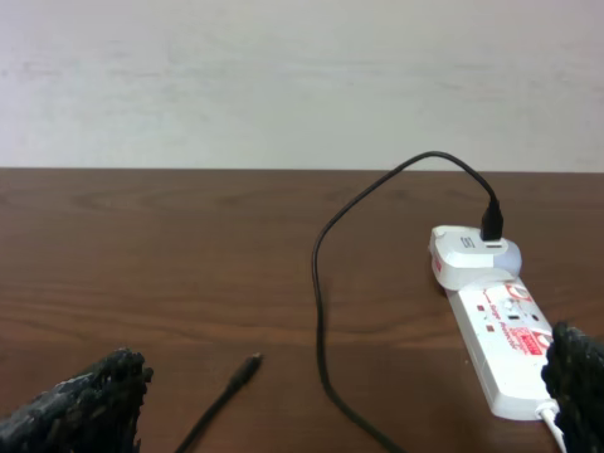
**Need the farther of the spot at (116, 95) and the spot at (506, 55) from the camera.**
The spot at (116, 95)

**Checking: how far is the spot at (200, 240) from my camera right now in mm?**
~449 mm

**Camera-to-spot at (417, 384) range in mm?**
~283 mm

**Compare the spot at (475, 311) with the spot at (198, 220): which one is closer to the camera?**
The spot at (475, 311)

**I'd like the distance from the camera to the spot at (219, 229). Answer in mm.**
~468 mm

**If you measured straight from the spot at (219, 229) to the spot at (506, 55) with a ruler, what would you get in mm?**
~422 mm

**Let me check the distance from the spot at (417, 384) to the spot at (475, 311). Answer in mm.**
~69 mm

